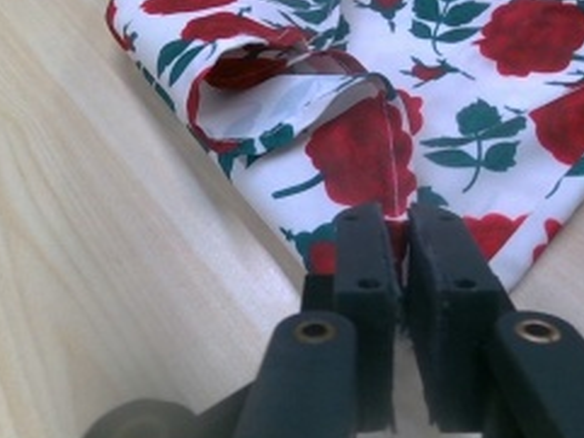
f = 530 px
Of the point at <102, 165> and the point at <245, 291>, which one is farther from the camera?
The point at <102, 165>
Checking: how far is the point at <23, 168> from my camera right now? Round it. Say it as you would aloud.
Eighteen centimetres
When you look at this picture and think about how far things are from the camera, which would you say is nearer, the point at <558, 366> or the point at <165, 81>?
The point at <558, 366>
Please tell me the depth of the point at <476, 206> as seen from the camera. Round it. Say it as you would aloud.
Fourteen centimetres
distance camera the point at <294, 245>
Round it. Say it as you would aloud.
Thirteen centimetres
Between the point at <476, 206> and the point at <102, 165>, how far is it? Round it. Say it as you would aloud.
Twelve centimetres
